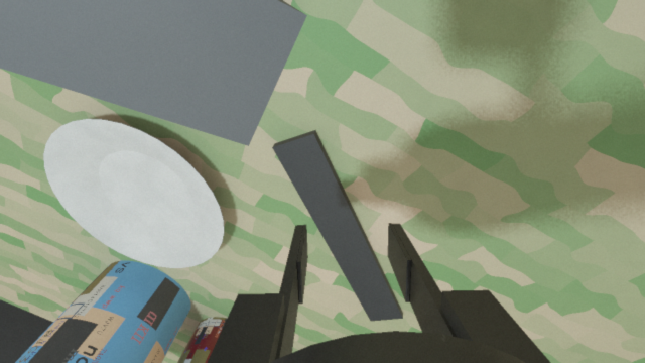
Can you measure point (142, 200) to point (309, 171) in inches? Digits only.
6
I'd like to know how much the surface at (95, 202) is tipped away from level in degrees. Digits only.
27
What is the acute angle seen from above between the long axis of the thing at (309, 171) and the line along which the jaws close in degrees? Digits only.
67
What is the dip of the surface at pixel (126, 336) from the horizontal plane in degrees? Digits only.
89
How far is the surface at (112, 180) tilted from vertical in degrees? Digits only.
90
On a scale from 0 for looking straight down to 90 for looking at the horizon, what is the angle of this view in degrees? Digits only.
37
